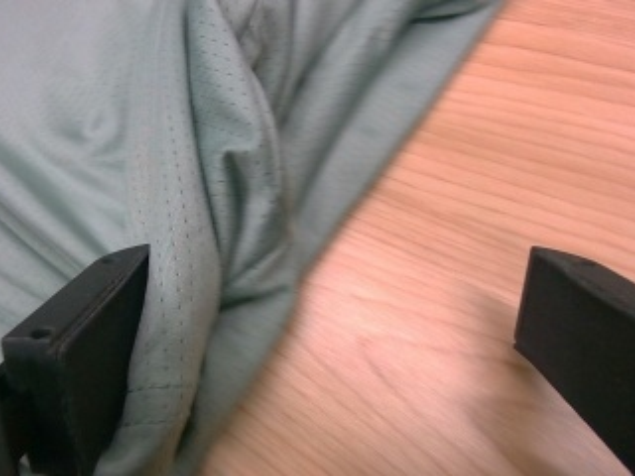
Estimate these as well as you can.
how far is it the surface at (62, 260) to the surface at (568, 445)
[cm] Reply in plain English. The vector from the surface at (62, 260) to the surface at (568, 445) has a length of 12.7 centimeters.
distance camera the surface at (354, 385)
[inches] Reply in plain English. The surface at (354, 385) appears at a camera distance of 4.2 inches.
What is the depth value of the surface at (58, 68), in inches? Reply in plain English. The surface at (58, 68) sits 6.0 inches from the camera.
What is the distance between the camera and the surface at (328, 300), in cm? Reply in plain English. Measured from the camera, the surface at (328, 300) is 11.8 centimeters away.
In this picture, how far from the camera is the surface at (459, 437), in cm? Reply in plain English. Looking through the camera, the surface at (459, 437) is about 10.1 centimeters away.
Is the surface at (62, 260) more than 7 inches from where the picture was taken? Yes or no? No
